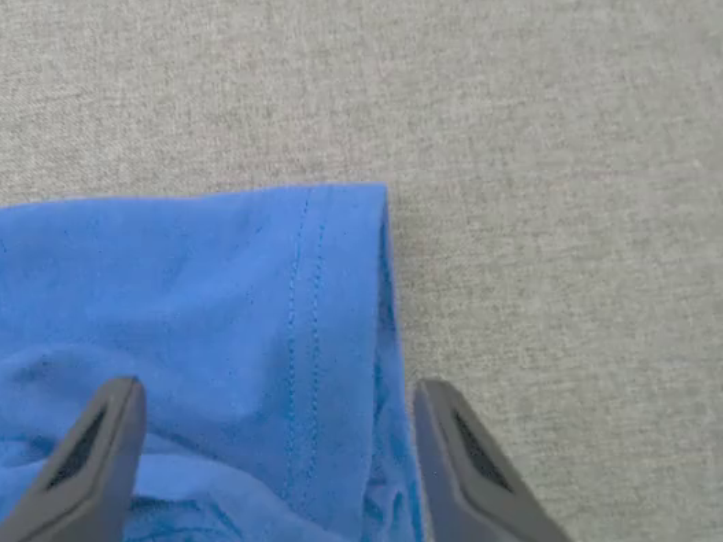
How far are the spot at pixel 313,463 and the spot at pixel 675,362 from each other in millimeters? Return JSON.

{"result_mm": 86}

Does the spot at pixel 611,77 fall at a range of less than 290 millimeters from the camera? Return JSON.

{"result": true}

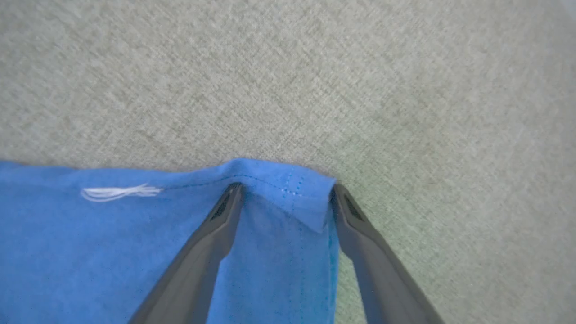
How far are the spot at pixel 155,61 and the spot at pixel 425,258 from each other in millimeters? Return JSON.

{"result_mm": 159}

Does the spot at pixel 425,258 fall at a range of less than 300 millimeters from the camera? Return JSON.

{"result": true}

